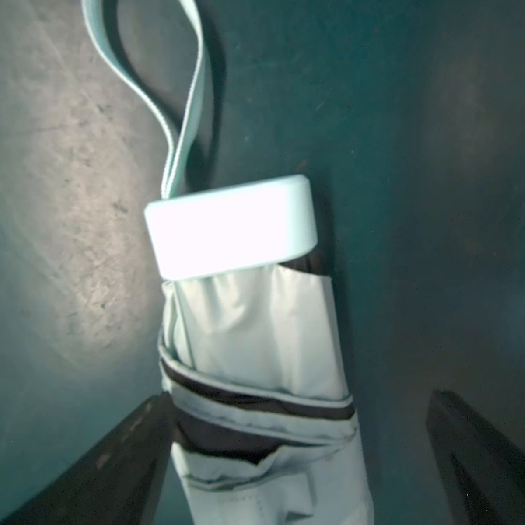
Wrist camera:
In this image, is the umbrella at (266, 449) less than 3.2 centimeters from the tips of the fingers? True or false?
True
